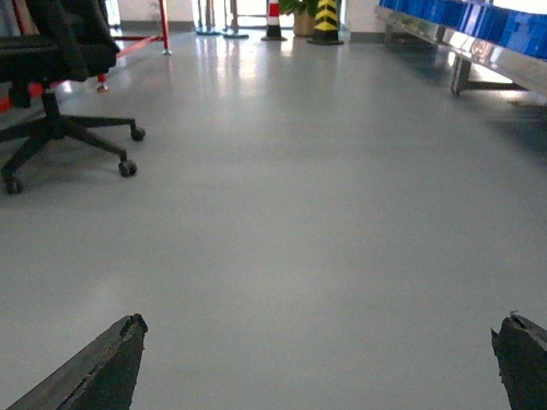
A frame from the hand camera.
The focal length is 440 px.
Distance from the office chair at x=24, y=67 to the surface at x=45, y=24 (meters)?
0.46m
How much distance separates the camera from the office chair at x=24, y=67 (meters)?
1.31m
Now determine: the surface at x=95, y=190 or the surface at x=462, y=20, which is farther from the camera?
the surface at x=462, y=20
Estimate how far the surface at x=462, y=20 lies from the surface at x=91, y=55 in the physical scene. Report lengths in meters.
1.79m
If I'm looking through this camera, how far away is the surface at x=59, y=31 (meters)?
1.32m
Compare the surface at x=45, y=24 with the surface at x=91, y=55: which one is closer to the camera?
the surface at x=91, y=55
